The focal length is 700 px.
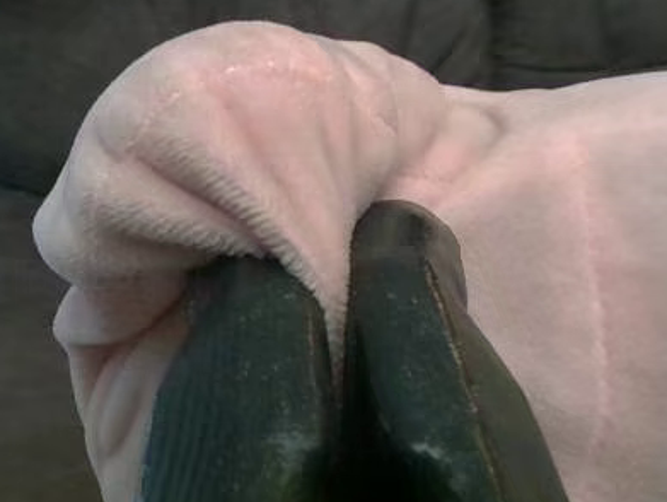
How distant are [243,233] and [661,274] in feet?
0.217

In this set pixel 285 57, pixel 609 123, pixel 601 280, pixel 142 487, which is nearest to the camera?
pixel 142 487

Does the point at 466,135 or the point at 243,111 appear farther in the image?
the point at 466,135

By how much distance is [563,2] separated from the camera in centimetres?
84.6

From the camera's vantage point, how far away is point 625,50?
34.39 inches

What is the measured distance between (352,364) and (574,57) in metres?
0.885

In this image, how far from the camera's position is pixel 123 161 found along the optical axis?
7.5 cm

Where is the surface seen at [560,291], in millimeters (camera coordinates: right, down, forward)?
(33, 6, 105)

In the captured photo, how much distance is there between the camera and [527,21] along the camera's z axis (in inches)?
33.27

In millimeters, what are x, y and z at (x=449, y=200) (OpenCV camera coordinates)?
(18, -8, 111)

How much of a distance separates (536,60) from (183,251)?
0.858 meters

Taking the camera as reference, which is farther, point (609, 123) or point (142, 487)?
point (609, 123)

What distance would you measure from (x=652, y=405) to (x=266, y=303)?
59mm

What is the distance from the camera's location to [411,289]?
6.9 cm

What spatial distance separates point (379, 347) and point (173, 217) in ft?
0.086

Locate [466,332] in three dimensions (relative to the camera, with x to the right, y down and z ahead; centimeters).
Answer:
(1.2, 0.7, 6.6)

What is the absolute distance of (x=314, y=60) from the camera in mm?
82

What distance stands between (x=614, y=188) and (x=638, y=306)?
2.1 centimetres

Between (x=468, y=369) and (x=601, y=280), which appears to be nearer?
(x=468, y=369)

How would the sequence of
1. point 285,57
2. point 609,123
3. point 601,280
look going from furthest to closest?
point 609,123, point 601,280, point 285,57

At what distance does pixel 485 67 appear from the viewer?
847 mm

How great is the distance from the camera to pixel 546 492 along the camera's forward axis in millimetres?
60

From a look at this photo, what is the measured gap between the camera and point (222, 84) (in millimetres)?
74
